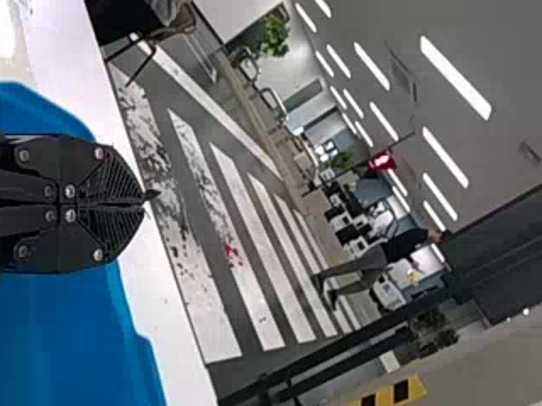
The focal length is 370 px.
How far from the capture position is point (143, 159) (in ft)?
7.62

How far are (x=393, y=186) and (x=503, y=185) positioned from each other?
4.32 metres

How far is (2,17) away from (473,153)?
560.5cm

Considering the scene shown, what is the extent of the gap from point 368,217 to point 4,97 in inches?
347.94

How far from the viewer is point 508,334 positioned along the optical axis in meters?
1.83

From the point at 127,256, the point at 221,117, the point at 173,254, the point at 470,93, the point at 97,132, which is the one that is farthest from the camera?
the point at 221,117

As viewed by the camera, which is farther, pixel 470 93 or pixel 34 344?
pixel 470 93

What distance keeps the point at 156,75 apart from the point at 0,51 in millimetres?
3535

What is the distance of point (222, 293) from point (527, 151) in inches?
133.48

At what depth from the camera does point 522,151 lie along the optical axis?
150.20 inches

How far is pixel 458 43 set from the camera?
382.7 centimetres

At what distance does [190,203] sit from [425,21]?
136.46 inches

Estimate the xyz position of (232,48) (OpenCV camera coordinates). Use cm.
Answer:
(-81.1, -325.9, 767.2)

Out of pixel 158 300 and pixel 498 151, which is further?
pixel 498 151

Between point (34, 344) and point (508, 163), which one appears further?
point (508, 163)

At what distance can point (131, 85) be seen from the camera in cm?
286.8

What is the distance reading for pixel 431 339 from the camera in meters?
12.24

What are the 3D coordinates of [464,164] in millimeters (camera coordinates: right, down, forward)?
(2903, -572, 5601)

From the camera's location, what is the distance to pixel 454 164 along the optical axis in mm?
5978

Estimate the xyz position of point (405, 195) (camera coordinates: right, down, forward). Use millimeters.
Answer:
(3285, -185, 9126)

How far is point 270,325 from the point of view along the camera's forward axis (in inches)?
107.47

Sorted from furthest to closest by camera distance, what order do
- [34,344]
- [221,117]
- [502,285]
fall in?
[221,117] → [502,285] → [34,344]

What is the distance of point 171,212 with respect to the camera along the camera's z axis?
7.570 feet
